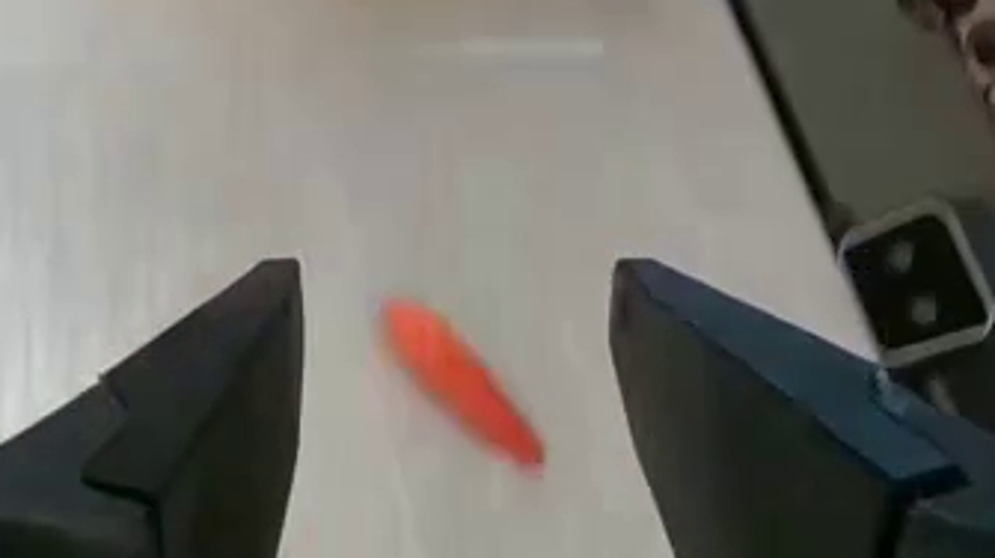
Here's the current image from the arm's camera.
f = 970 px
Question: Please tell me the depth of the red chilli seen at [461, 384] as seen from the camera. (in centimeters)
Answer: 24.6

Question: Wrist camera view: which way, up or down, to aim the gripper at the red chilli seen at [461, 384]?
Answer: down

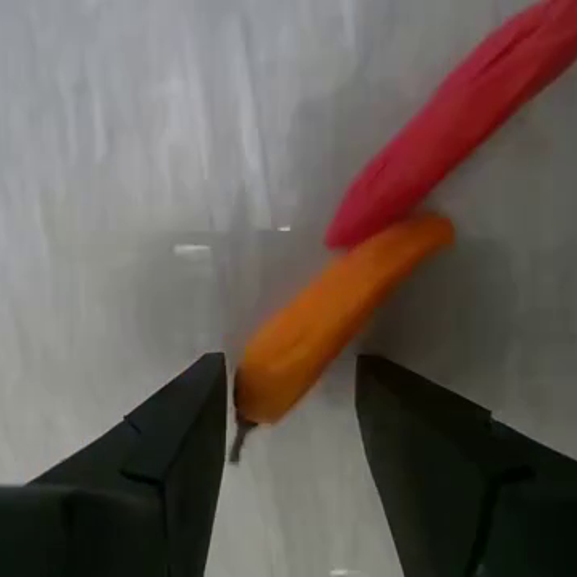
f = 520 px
Question: Please tell me the depth of the orange carrot stick as seen from the camera. (in centimeters)
Answer: 9.3

Question: Wrist camera view: which way, up or down, to aim the gripper at the orange carrot stick?
Answer: up

